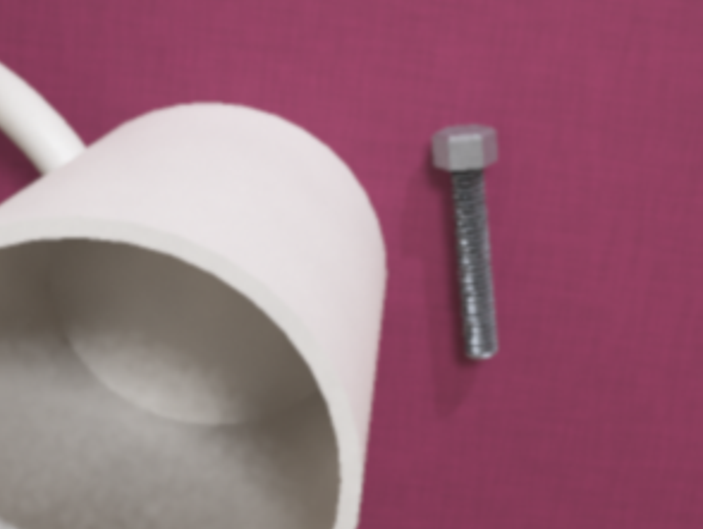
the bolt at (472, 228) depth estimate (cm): 22
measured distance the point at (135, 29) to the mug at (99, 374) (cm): 8
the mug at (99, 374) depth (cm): 25
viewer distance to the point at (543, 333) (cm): 24
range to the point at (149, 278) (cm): 24
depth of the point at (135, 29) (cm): 23
